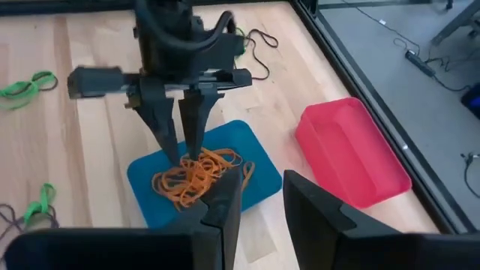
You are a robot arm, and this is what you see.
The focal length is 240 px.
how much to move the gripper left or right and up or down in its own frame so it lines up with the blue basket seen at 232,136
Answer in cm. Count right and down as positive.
-2.5, 8.6
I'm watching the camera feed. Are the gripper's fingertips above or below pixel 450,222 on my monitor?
Above
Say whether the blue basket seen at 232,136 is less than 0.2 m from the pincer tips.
No
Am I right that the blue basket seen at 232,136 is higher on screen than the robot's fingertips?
Yes
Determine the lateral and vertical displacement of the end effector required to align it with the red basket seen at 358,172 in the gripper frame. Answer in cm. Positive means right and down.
21.0, 16.8
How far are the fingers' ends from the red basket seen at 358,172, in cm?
40.7
